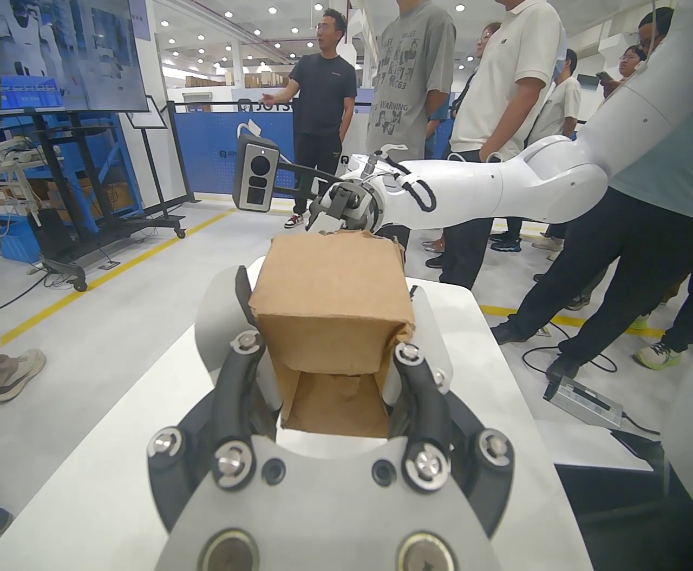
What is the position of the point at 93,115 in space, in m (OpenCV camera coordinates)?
(-1.852, -1.363, 1.846)

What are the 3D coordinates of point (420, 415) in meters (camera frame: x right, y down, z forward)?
(0.025, 0.035, 0.071)

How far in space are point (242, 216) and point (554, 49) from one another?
9.248 feet

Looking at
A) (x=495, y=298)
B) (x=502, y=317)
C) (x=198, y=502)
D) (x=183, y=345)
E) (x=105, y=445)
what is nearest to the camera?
(x=198, y=502)

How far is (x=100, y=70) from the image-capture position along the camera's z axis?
158.0 centimetres

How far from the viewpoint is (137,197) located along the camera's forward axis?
2560mm

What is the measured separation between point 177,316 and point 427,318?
5.286 feet

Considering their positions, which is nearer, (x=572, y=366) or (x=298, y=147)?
(x=572, y=366)

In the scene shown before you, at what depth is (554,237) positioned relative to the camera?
2.60 m

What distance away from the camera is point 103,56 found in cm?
157.1

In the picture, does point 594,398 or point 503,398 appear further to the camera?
point 594,398

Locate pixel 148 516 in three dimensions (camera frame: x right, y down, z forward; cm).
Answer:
(-18.7, 23.2, 24.4)

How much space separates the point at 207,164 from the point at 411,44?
2.79 metres

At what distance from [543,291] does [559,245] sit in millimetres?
1921

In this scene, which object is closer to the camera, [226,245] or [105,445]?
[105,445]

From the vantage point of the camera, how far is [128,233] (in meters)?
2.12

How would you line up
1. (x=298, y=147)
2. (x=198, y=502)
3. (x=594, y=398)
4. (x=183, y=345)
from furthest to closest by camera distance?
(x=298, y=147) → (x=594, y=398) → (x=183, y=345) → (x=198, y=502)

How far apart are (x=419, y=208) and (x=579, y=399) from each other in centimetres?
128.0

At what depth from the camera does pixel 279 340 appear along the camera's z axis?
0.11 m

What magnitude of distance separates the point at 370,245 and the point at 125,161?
10.685 ft

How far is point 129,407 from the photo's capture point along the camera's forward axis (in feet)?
1.12

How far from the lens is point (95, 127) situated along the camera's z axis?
5.235 feet

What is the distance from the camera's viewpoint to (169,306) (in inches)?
59.32
